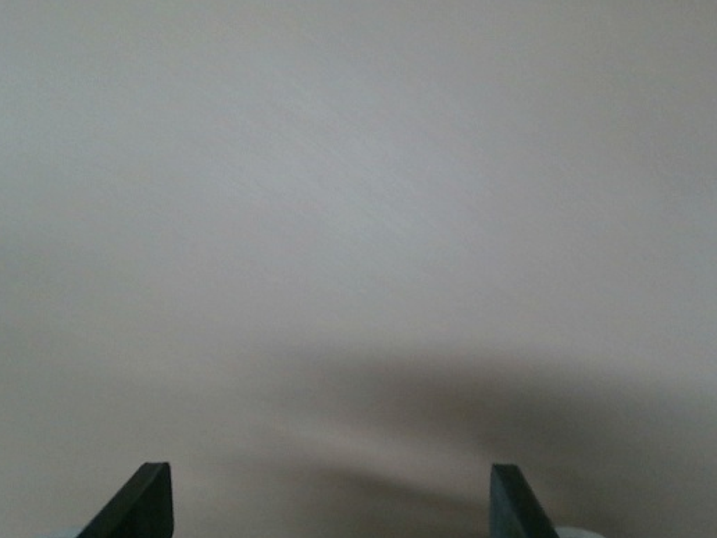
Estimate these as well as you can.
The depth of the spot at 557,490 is 23.7cm.
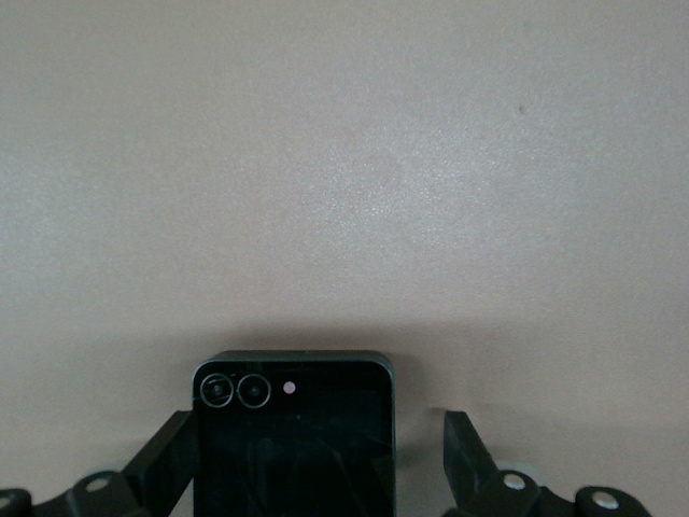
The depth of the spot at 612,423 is 15.1cm.
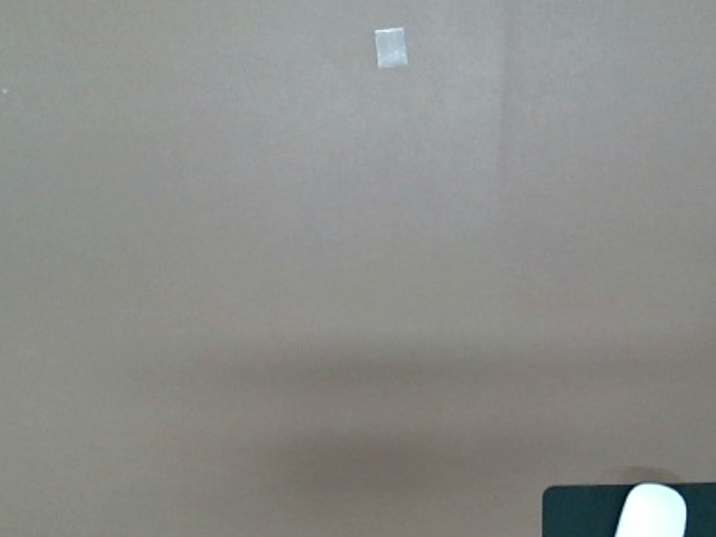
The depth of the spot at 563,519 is 63.9cm.
